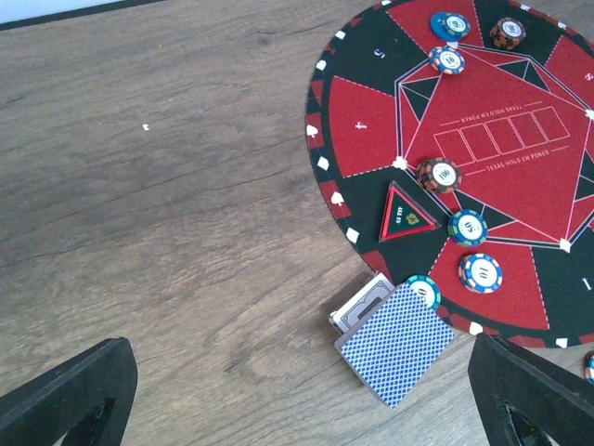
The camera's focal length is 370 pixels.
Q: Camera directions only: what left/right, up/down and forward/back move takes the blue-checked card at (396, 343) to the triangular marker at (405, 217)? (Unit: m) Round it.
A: 0.03 m to the right; 0.11 m up; 0.08 m forward
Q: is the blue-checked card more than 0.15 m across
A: no
